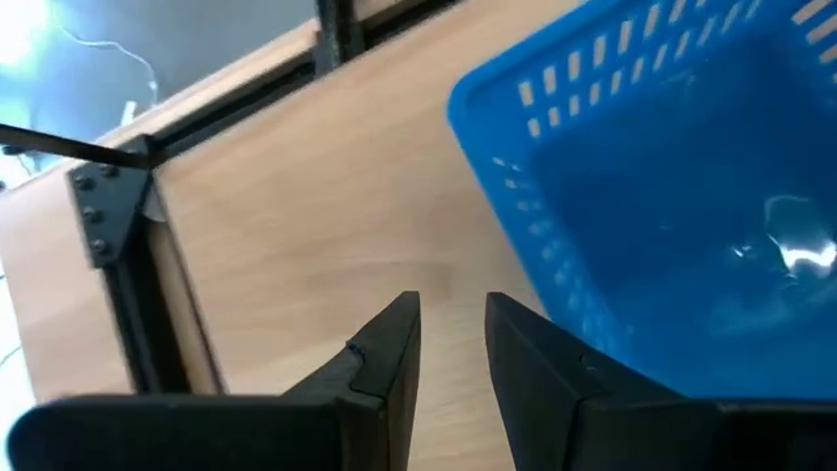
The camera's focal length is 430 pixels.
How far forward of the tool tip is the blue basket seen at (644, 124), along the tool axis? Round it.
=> 4 in
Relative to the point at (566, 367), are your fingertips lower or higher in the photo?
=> higher
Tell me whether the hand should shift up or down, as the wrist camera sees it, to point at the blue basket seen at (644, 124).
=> up
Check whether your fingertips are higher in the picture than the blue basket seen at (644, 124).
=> no
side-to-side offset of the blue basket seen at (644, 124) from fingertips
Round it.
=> right by 3 in
